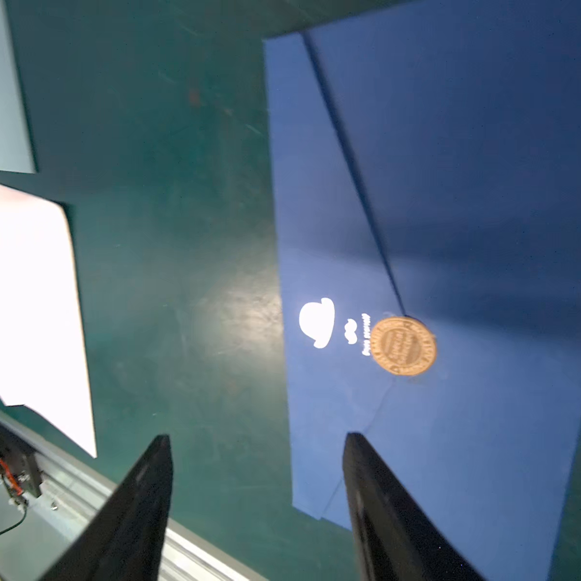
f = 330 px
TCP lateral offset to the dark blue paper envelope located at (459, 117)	right: 3 inches
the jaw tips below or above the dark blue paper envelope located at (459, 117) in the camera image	below
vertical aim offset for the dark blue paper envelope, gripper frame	up: 3 inches
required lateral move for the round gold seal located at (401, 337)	right
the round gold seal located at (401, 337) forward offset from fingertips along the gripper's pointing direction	2 inches
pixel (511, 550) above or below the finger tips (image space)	below
